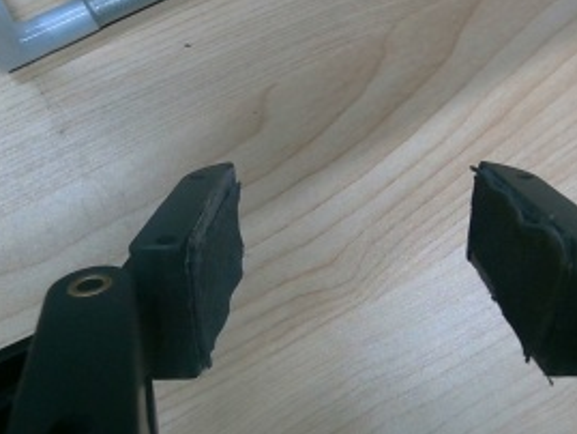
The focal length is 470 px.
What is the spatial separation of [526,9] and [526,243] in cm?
14.0

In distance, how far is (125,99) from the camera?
0.167 meters

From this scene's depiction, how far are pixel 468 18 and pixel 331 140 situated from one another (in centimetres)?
7.6

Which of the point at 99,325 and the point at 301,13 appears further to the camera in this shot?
the point at 301,13

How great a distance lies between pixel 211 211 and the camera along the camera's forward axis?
0.092 meters

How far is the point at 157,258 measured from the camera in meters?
0.078

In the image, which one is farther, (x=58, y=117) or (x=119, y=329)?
(x=58, y=117)

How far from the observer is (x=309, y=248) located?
163mm

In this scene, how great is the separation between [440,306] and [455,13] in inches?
4.48

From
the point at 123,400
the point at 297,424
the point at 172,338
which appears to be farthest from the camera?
the point at 297,424

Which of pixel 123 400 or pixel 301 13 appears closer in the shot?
pixel 123 400

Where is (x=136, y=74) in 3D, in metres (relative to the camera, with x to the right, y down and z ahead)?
(-0.054, -0.051, 0.169)

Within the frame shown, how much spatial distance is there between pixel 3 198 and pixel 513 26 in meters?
0.199

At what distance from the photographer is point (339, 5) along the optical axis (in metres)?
0.176

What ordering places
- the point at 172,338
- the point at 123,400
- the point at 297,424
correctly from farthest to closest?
the point at 297,424, the point at 172,338, the point at 123,400

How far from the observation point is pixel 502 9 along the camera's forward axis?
0.588ft

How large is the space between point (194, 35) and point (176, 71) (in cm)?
1.5

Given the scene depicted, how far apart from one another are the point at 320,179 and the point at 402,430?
0.299 feet

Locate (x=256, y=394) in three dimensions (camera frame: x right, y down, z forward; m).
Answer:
(-0.010, 0.059, 0.157)

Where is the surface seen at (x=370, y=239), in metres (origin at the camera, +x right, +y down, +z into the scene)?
(0.029, 0.008, 0.165)

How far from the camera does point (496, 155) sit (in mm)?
171

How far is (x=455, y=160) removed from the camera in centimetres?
17.0

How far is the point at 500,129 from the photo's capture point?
17.2cm
